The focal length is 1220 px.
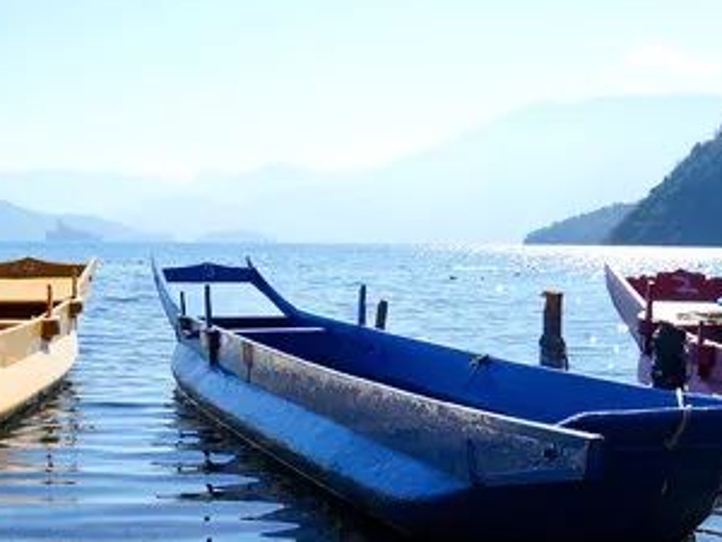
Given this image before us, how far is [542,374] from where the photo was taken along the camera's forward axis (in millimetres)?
11937

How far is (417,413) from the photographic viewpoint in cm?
1026

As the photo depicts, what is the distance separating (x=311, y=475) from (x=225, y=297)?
1680 inches

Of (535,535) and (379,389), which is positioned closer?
(535,535)

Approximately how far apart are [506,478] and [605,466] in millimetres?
919

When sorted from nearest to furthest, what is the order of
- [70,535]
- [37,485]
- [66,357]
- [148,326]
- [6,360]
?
[70,535] < [37,485] < [6,360] < [66,357] < [148,326]

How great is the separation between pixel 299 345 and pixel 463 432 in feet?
30.9

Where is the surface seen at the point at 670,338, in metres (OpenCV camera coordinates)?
(2.98, 0.66, 11.99)

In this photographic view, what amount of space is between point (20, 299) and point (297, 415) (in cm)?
1094

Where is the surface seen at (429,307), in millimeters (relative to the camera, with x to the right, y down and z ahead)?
(3174, 1721, 57467)

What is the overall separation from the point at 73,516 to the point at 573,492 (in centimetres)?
568

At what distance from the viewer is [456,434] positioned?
944 centimetres

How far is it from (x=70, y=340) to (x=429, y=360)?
31.7 ft

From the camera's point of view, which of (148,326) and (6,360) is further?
(148,326)

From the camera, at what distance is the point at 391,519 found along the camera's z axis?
10.2m

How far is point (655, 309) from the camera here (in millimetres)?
22025

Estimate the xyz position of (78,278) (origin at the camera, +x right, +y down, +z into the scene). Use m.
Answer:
(-6.07, 0.16, 25.85)

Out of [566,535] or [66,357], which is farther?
[66,357]

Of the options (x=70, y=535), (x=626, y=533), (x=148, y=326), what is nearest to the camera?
(x=626, y=533)

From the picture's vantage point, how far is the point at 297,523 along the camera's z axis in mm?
11876

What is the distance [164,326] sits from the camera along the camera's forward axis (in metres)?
39.7

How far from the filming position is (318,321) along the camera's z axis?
19621mm

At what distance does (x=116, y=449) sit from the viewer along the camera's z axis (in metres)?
16.2
